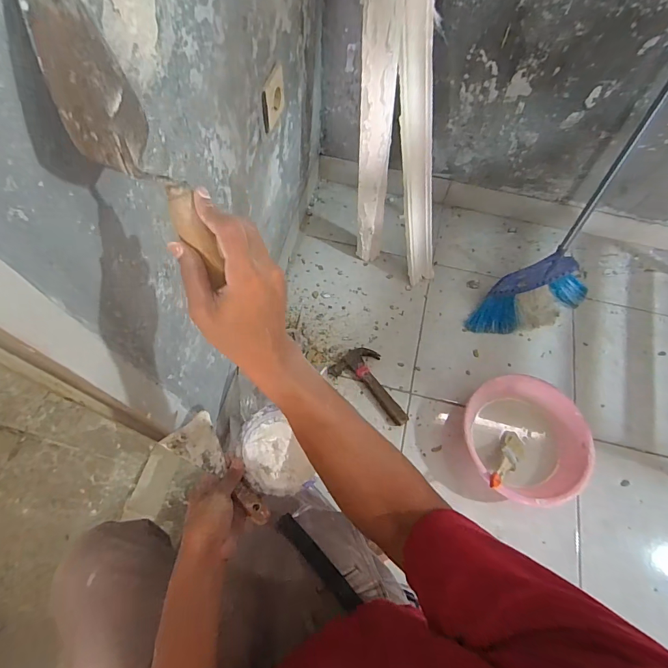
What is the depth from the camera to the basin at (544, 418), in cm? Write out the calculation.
Edges: (464, 439), (592, 439)
True size across the view ~ 28.9 cm
Size in pixels = 592 - 464 = 128 px
Focal length ~ 390 px
Depth = focal length * true size / size in pixels = 390 * 28.9 / 128 = 88.1 cm
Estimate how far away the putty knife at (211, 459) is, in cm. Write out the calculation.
Edges: (168, 434), (269, 517)
True size across the view ~ 18.0 cm
Size in pixels = sqrt((269 - 168)**2 + (517 - 434)**2) = 131 px
Depth = focal length * true size / size in pixels = 390 * 18.0 / 131 = 53.6 cm
